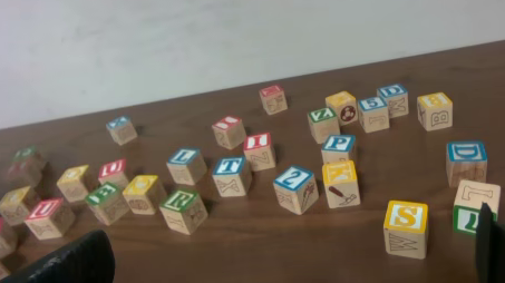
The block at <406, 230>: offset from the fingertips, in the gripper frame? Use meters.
In the end effector's frame, the offset from the fingertips to the block at <406, 230> is 0.085 m to the right, 0.107 m down and 0.140 m forward.
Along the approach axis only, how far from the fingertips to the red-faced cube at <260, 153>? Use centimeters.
About 28.4 cm, forward only.
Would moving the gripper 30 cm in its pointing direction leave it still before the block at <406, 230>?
no
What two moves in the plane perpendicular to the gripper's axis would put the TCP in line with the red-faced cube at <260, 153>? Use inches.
The in-plane displacement from the gripper axis to the red-faced cube at <260, 153> amounts to 1.4 in to the left and 4.8 in down.
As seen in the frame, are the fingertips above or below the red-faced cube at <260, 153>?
In the frame, the fingertips are below the red-faced cube at <260, 153>.
